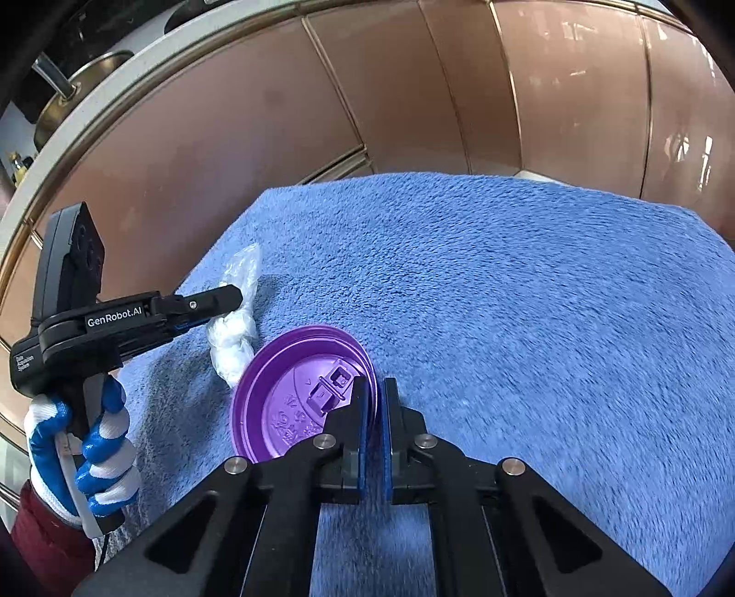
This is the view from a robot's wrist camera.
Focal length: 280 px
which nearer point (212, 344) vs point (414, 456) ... point (414, 456)
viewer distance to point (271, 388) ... 145 mm
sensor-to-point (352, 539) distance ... 97 mm
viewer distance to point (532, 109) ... 607 mm
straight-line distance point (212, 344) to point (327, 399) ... 107 mm
